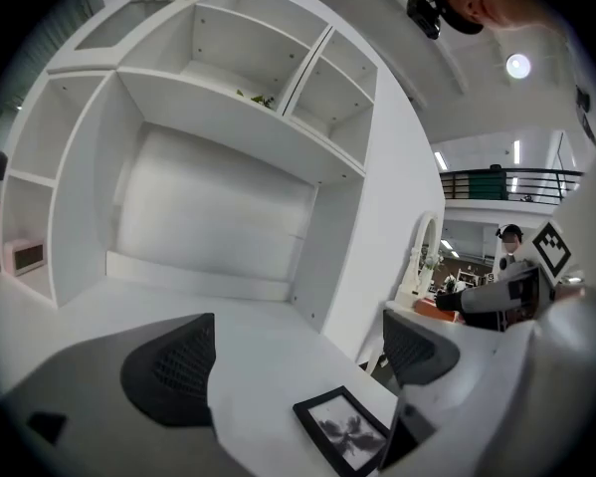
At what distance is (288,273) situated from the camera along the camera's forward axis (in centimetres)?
62.0

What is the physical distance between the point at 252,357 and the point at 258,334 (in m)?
0.085

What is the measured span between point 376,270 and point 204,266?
91.6 centimetres

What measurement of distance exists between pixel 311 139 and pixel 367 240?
0.637 m

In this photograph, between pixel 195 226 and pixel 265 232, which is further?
pixel 265 232

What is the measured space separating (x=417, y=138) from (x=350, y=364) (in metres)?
1.738

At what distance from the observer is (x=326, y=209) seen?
0.537 m

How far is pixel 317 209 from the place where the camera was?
23.14 inches

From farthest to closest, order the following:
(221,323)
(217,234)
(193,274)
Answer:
1. (217,234)
2. (193,274)
3. (221,323)

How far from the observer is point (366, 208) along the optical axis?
0.754 m

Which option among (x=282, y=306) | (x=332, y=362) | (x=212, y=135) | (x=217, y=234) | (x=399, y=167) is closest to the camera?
(x=332, y=362)

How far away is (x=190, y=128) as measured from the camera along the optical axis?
34.0cm

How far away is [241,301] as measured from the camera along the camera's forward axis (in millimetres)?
488

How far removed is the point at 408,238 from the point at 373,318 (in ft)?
2.214

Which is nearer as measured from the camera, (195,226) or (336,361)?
(336,361)

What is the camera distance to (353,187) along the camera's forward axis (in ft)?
1.455

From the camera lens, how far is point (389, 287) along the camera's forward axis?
0.980 metres

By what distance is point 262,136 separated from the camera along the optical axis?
0.347 meters

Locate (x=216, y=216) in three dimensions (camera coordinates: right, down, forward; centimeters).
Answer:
(-28.0, -7.6, 48.0)

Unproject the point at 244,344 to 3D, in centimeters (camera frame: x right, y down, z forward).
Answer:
(-12.4, 24.1, 29.1)

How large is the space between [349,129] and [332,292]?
0.594 m

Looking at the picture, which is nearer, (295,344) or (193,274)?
(295,344)

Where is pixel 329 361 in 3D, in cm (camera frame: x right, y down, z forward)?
(7.5, 29.7, 29.4)
